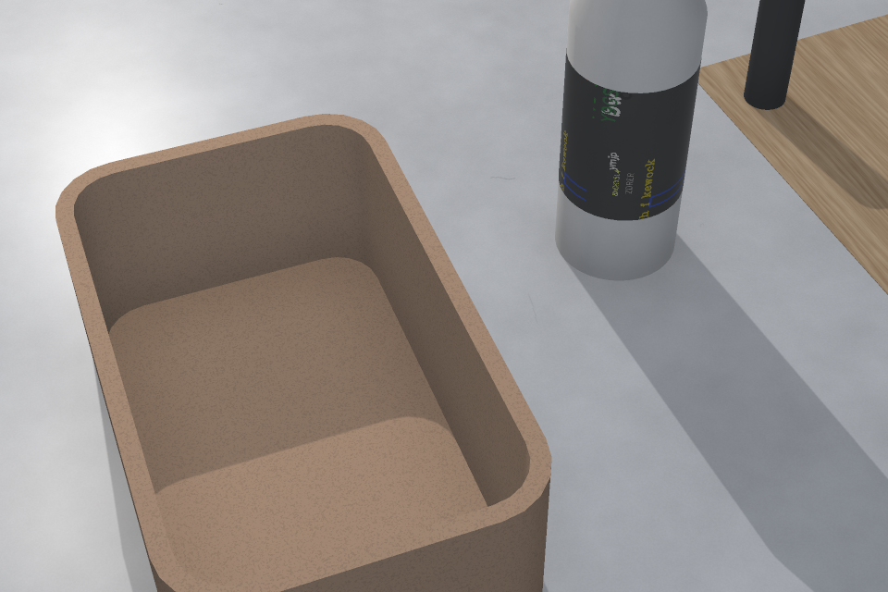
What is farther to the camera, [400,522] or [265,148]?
[265,148]

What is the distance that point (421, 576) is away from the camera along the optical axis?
20.61 inches

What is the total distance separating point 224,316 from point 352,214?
7.8 centimetres

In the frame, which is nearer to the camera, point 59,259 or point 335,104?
point 59,259

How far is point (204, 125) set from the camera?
80.8 centimetres

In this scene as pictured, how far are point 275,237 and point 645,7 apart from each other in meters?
0.210

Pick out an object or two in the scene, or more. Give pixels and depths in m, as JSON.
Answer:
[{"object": "bin", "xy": [301, 372], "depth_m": 0.679}]

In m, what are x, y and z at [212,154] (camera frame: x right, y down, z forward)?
(-0.104, -0.063, 0.661)

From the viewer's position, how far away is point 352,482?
0.635 m

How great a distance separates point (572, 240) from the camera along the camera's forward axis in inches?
28.28

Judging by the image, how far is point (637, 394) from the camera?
67.2cm

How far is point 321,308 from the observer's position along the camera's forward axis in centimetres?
70.7

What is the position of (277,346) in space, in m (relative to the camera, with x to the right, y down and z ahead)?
(-0.078, 0.023, 0.690)

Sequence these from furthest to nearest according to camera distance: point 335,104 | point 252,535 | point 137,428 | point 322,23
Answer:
1. point 322,23
2. point 335,104
3. point 137,428
4. point 252,535

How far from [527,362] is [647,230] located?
0.085m

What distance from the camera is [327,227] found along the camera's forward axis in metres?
0.716

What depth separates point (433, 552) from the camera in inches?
20.30

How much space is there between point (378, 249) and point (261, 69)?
192 mm
